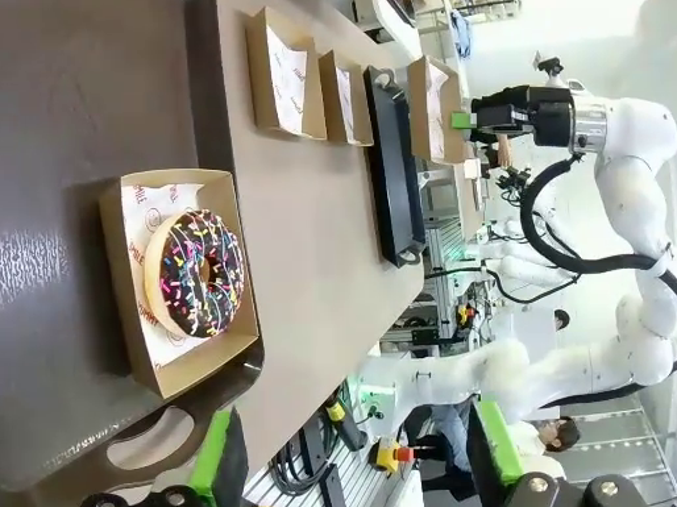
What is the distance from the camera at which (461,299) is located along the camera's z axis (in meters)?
2.667

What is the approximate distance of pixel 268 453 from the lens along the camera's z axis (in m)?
0.450

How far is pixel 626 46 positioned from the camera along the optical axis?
371.6 centimetres

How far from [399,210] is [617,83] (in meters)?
4.423

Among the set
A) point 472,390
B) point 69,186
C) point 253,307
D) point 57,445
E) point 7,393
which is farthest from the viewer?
point 472,390

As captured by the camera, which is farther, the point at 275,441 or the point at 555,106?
the point at 555,106

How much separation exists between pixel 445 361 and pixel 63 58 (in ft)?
3.241

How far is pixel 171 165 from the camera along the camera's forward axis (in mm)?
364

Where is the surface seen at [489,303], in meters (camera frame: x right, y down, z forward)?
(0.995, 0.328, 3.036)

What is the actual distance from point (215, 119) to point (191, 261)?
5.66 inches

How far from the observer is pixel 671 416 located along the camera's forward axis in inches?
127.11

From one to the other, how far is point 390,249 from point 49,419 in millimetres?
693

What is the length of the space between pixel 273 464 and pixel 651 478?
392.2cm

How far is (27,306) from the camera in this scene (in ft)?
0.763

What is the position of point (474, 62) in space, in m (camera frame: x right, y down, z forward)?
(1.365, -1.944, 4.442)

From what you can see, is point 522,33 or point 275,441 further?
point 522,33

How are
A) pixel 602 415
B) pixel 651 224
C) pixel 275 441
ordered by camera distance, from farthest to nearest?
pixel 602 415 > pixel 651 224 > pixel 275 441

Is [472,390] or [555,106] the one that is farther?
[472,390]

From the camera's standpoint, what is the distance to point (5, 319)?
0.218 m

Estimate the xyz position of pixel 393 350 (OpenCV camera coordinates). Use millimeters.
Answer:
(305, 545, 2624)

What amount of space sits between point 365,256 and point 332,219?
0.457ft

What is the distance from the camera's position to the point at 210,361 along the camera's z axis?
13.79 inches

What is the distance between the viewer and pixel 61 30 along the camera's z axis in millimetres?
259
